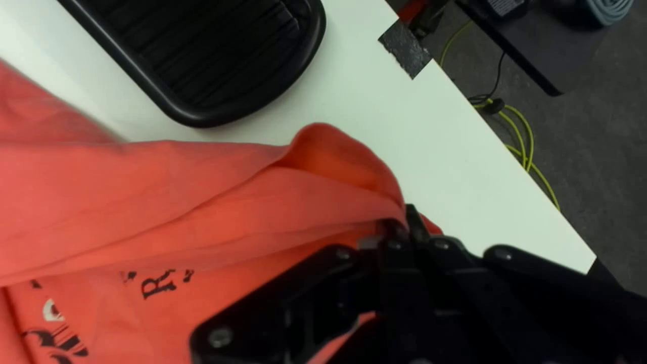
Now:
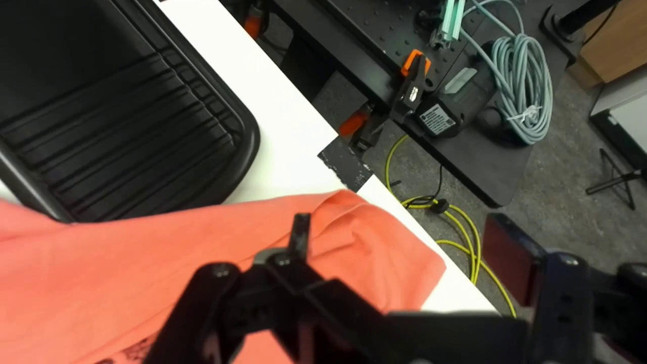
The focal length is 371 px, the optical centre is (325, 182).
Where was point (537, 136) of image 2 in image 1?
[615, 16]
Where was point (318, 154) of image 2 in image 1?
[379, 38]
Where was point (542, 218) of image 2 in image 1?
[608, 118]
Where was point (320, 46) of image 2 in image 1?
out of view
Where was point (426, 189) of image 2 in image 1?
[481, 88]
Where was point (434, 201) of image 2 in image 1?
[489, 100]
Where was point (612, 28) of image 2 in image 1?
out of view
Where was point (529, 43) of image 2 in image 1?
out of view
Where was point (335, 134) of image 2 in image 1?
[396, 17]
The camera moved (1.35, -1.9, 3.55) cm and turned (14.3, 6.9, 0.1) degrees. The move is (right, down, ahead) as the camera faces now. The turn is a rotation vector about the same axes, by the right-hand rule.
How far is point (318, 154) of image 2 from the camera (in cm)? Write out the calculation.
Same point in image 1: (379, 38)
Lens distortion: small
With the camera's turn undone = (379, 38) rotated by (-14.3, -6.9, -0.1) degrees = (332, 138)
Parallax in y = 138 - 154 = -16 px
Pixels from centre = 138 - 182 = -44 px
Depth = (focal length * move down - pixels from centre * move ahead) / parallax = (371 * (-1.9) - (-44) * 3.55) / (-16) = (-704.9 - (-156.2)) / (-16) = -548.7 / (-16) = 34.3 cm
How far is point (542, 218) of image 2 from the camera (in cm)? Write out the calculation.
Same point in image 1: (608, 118)
Lens distortion: small
With the camera's turn undone = (608, 118) rotated by (-14.3, -6.9, -0.1) degrees = (540, 212)
Parallax in y = 212 - 218 = -6 px, too small to triangulate
Depth ≈ 153.7 cm
